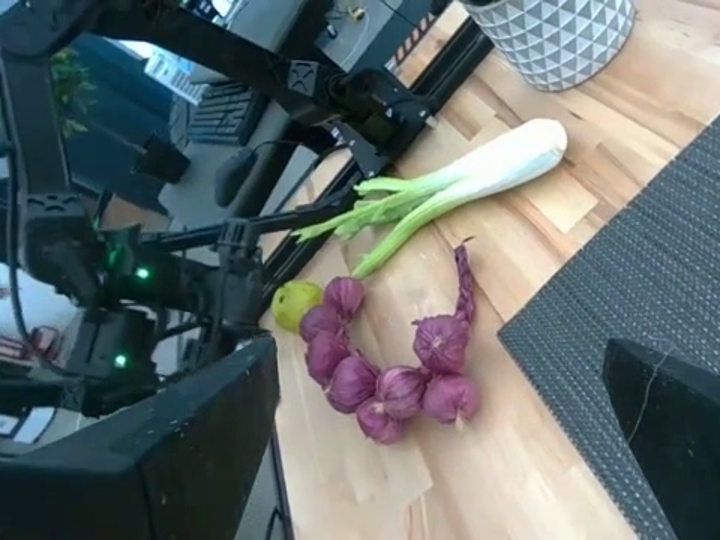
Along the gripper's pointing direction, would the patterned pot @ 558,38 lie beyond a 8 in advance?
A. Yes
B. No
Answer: A
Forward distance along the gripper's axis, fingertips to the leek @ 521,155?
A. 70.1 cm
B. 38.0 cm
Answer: B
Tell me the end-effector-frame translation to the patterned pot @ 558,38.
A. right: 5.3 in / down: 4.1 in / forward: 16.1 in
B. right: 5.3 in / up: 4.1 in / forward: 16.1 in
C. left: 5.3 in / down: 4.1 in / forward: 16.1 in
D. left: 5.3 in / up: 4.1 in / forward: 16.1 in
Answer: B
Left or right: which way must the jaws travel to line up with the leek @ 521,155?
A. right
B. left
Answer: A
